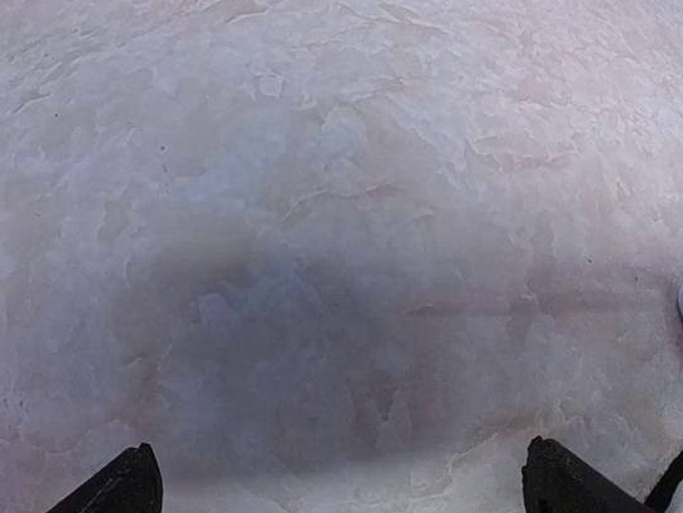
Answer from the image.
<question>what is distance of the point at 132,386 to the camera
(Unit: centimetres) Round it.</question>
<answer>18 centimetres.</answer>
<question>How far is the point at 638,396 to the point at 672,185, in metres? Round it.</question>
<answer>0.16 metres.</answer>
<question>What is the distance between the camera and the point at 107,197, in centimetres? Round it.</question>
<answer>21 centimetres.</answer>
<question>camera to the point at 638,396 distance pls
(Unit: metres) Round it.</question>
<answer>0.20 metres.</answer>
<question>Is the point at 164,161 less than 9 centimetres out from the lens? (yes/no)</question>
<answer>No.</answer>
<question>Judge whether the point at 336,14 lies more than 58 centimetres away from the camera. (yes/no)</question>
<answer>No.</answer>
